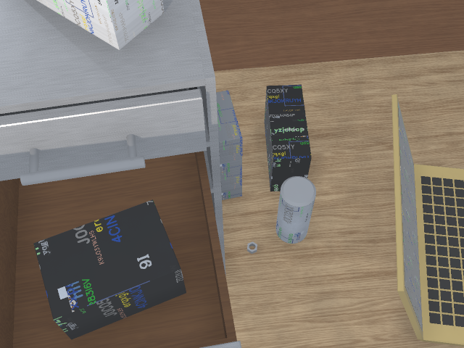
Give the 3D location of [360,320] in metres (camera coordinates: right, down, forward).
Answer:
(0.198, 0.224, 0.854)

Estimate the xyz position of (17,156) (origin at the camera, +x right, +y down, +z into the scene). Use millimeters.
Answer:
(-198, -16, 511)

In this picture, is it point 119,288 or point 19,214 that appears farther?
point 19,214

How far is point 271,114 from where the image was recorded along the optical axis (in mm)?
937

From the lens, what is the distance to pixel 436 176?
3.204 feet

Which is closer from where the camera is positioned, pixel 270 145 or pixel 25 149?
pixel 25 149

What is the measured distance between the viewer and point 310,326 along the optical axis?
33.44 inches

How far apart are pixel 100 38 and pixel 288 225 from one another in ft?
1.523

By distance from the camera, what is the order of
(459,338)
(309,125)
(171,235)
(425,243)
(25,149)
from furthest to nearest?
1. (309,125)
2. (425,243)
3. (459,338)
4. (171,235)
5. (25,149)

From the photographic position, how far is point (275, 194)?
3.197 feet

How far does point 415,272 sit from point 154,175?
426 mm

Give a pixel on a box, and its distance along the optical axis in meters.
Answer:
(286, 134), 0.915 meters

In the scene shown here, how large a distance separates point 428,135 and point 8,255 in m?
0.774

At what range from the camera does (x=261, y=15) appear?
251.4 centimetres

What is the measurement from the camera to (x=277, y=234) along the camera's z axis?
3.041 ft

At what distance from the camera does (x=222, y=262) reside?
522 millimetres

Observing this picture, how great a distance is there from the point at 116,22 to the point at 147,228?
0.636ft

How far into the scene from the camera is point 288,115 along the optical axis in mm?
935
